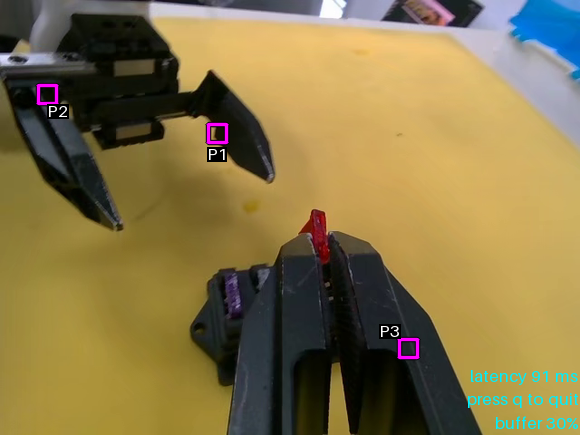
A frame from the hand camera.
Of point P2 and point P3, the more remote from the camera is point P2.
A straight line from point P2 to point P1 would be 8.1 cm long.
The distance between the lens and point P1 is 20.2 cm.
